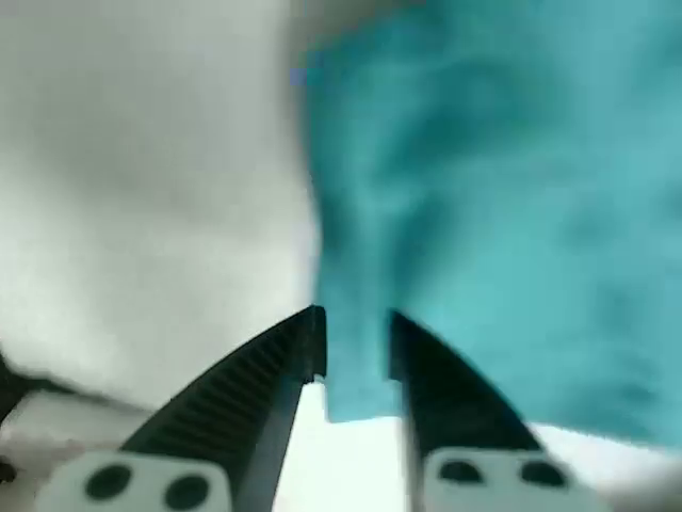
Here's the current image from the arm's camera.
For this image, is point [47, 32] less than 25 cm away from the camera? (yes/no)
Yes
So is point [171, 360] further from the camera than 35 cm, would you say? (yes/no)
No
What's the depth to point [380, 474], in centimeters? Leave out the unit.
18.4
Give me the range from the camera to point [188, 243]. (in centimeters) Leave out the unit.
13.4
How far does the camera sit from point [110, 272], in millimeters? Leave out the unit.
145
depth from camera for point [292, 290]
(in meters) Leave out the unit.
0.137
